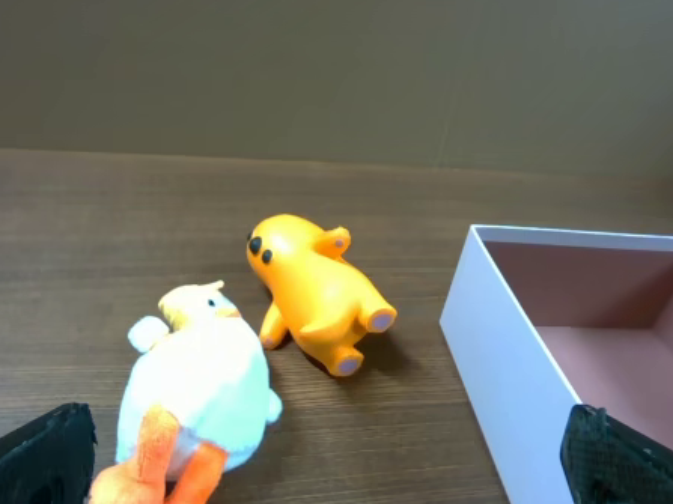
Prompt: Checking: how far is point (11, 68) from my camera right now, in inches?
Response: Around 20.0 inches.

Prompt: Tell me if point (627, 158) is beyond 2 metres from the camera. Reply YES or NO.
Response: NO.

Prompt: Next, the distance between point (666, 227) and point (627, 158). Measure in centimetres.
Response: Around 15.1 centimetres.

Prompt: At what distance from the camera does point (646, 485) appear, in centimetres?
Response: Around 7.1 centimetres.

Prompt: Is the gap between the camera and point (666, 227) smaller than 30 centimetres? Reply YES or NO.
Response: NO.

